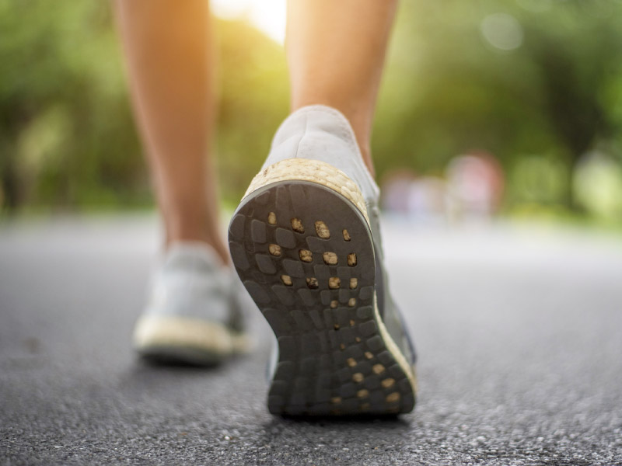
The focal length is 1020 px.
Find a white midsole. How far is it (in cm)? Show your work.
Position in the image: (186, 335)
Edges: (134, 328), (247, 342)
Apparent span = sqrt((247 - 134)^2 + (342 - 328)^2) = 114 px
Physical span: about 9.8 cm
Distance from the camera = focal length * physical span / apparent span = 1020 * 9.8 / 114 = 87.7 cm
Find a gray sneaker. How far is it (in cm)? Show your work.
Position in the image: (322, 273)
Edges: (291, 115), (350, 413)
Apparent span = sqrt((350 - 291)^2 + (413 - 115)^2) = 304 px
Physical span: about 19.4 cm
Distance from the camera = focal length * physical span / apparent span = 1020 * 19.4 / 304 = 65.1 cm
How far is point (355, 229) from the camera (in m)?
0.622
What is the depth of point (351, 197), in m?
0.624
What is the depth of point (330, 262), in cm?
62.9
